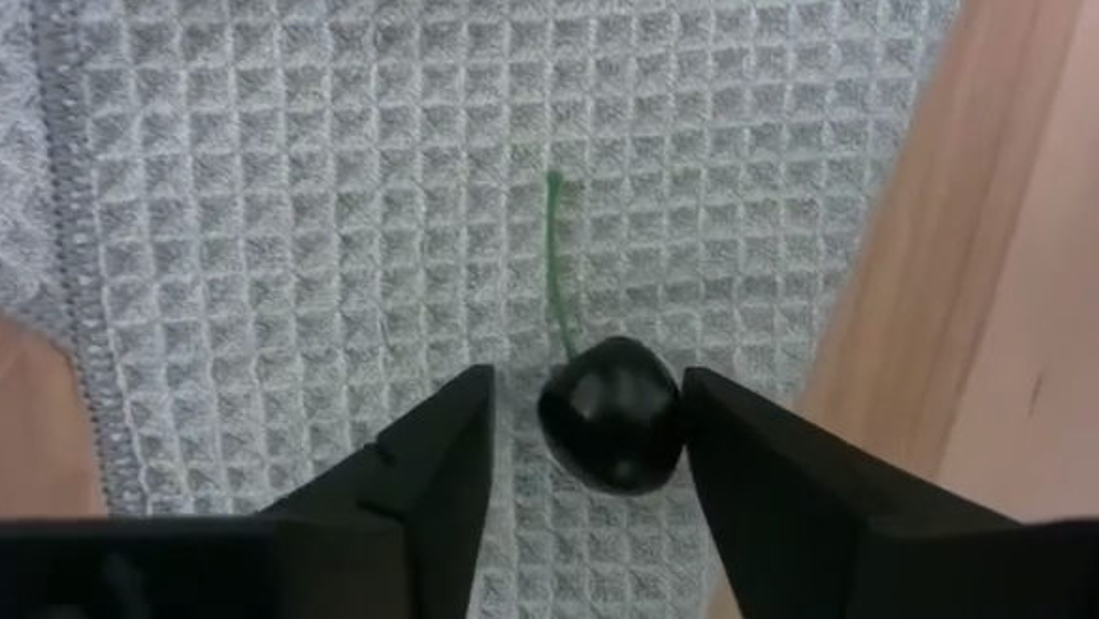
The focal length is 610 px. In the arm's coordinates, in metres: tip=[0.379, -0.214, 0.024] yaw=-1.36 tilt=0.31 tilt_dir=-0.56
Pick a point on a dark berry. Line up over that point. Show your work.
Dark berry: at (613, 410)
Where the gripper would land: (591, 388)
Error right in the picture ~ 0.000 m
Error up in the picture ~ -0.001 m
Picture right, in the arm's axes = (cos(yaw), sin(yaw)) = (cos(-1.36), sin(-1.36)) = (0.209, -0.978)
Picture up, in the arm's axes = (-sin(yaw), cos(yaw)) = (0.978, 0.209)
Move = error right * picture right + error up * picture up = 0.000 * (0.209, -0.978) + (-0.001) * (0.978, 0.209) = (-0.001, 0.000) m
Target = tip + move = (0.379, -0.214) + (-0.001, 0.000) = (0.378, -0.214) m
Distance to move = sqrt((-0.001)**2 + 0.000**2) = 0.001 m
Lined up before the move (within 0.02 m)? 0.001 < 0.02, so yes
